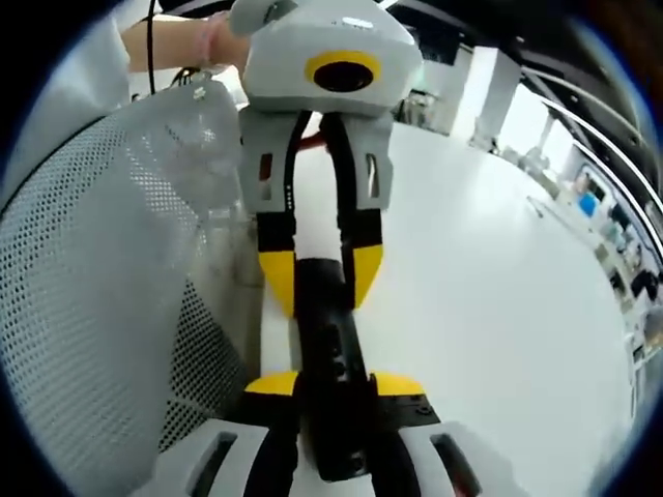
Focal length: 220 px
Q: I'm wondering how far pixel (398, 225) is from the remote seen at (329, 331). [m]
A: roughly 0.151 meters
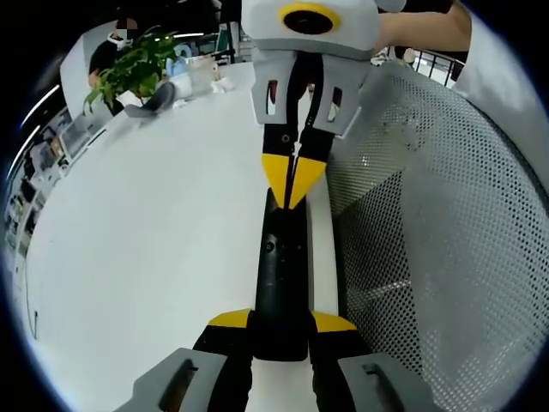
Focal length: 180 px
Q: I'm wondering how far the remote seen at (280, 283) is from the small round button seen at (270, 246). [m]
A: roughly 0.032 meters
